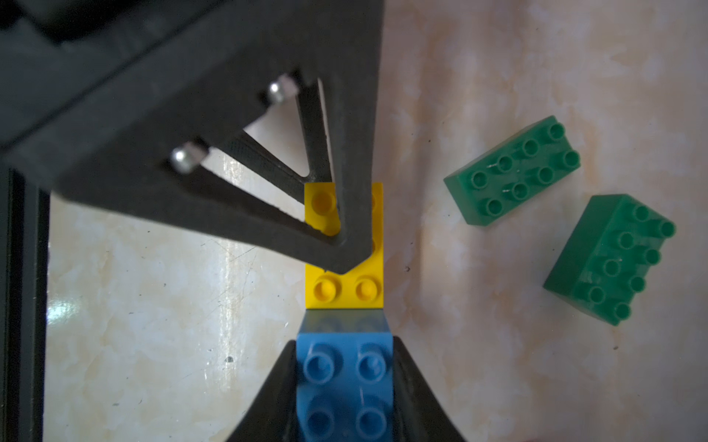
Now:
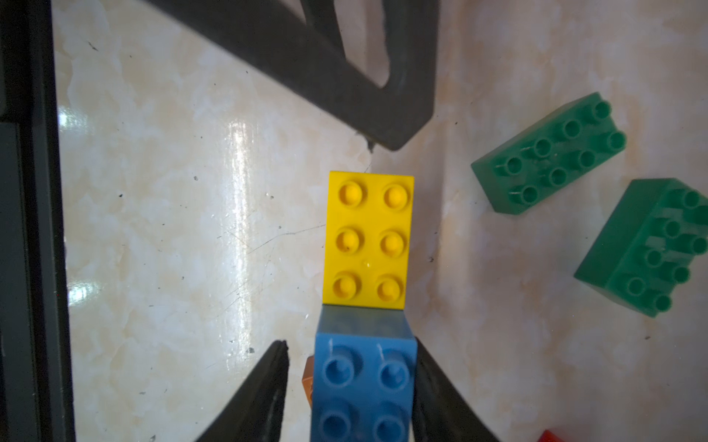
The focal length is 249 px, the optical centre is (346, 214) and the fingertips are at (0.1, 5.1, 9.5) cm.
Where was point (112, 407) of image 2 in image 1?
[83, 420]
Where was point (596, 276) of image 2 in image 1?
[561, 285]
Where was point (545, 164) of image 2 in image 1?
[510, 179]
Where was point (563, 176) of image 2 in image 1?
[524, 190]
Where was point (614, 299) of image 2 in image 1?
[580, 308]
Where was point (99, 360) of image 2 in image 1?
[74, 369]
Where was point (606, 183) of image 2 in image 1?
[569, 199]
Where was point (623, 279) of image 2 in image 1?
[585, 288]
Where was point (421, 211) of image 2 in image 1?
[397, 222]
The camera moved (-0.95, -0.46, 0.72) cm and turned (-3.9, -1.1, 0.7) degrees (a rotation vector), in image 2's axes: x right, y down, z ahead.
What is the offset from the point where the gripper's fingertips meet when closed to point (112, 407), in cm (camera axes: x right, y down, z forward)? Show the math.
In image 1: (83, 420)
Lens distortion: small
With the camera's turn undone = (83, 420) rotated by (3.9, 1.1, -0.7) degrees = (108, 392)
Disparity in y = 392 - 407 = -15 px
Pixels from centre = 392 - 214 = 178 px
Depth = (focal length · move down - pixels from centre · move ahead) / disparity = (249 · (-0.46) - 178 · 0.72) / (-15) = (-114.54 - 128.16) / (-15) = -242.7 / (-15) = 16.2 cm
Right of the camera ≈ -15.3 cm
Down from the camera ≈ 11.8 cm
Offset = (right, down, depth) - fingertips = (-15.3, 11.8, 16.2) - (0.1, 5.1, 9.5) = (-15.4, 6.7, 6.7) cm
Between the fingers? no
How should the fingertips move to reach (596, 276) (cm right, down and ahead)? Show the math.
In image 1: (561, 285)
Lens distortion: small
With the camera's turn undone = (561, 285) rotated by (3.9, 1.1, -0.7) degrees = (567, 265)
Disparity in x = 567 - 596 = -29 px
Pixels from centre = 567 - 346 = 221 px
Depth = (focal length · move right - pixels from centre · move ahead) / disparity = (249 · (-0.95) - 221 · 0.72) / (-29) = (-236.55 - 159.12) / (-29) = -395.67 / (-29) = 13.6 cm
Right of the camera ≈ 13.7 cm
Down from the camera ≈ 3.2 cm
Offset = (right, down, depth) - fingertips = (13.7, 3.2, 13.6) - (0.1, 5.1, 9.5) = (13.6, -1.9, 4.1) cm
Between the fingers? no
